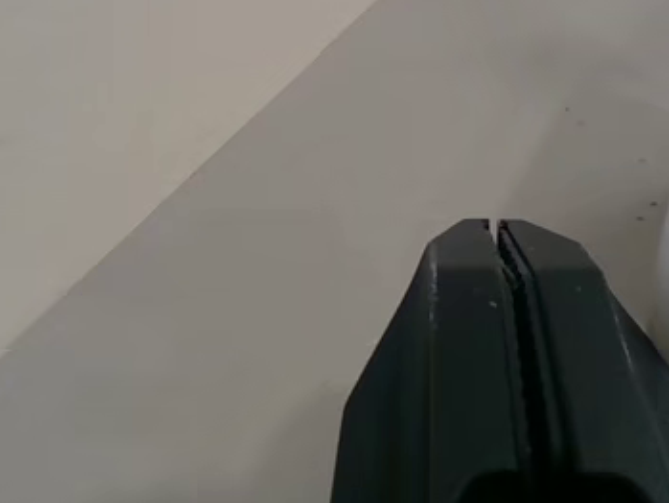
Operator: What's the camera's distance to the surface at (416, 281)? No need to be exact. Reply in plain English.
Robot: The depth is 77 mm.
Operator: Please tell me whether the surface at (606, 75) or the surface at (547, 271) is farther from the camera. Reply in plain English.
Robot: The surface at (606, 75) is further away.
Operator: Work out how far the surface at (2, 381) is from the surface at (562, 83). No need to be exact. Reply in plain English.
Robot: Somewhere around 217 mm.
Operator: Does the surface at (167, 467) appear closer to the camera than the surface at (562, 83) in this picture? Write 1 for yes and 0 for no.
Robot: 1
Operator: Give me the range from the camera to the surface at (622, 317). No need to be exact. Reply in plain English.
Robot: The camera is 71 mm from the surface at (622, 317).
